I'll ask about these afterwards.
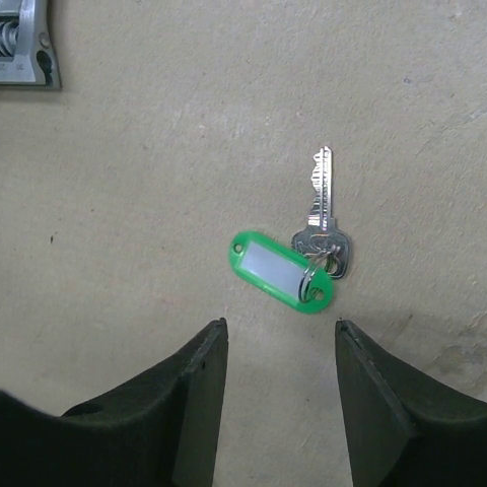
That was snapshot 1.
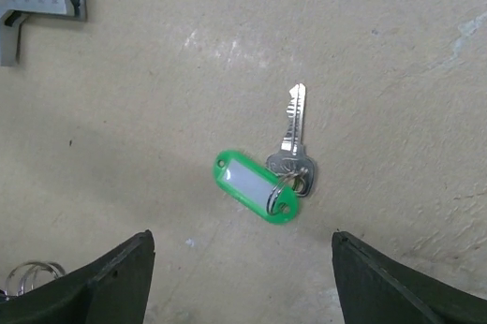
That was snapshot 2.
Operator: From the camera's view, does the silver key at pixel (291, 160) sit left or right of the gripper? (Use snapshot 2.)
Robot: right
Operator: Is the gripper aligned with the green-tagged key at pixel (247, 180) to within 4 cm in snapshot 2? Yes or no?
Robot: yes
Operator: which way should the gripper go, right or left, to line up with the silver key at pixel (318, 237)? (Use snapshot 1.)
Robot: right
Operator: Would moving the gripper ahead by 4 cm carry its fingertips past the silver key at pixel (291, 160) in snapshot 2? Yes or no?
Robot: no
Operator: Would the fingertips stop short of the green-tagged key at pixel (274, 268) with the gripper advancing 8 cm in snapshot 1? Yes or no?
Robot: no
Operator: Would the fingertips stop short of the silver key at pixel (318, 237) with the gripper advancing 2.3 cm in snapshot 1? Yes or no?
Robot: yes
